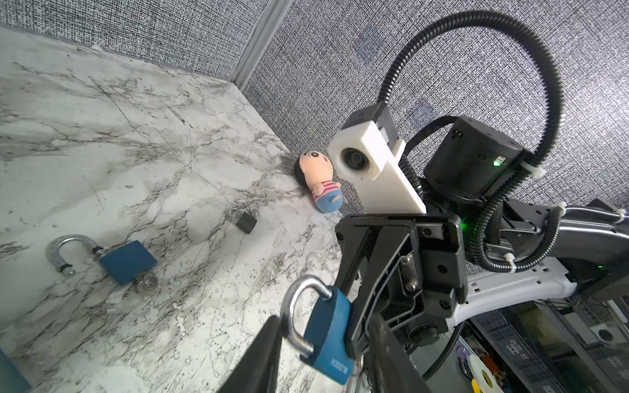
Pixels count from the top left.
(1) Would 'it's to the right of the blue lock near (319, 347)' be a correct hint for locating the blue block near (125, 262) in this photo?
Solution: no
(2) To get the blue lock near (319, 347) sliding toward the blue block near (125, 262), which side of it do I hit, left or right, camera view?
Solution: right
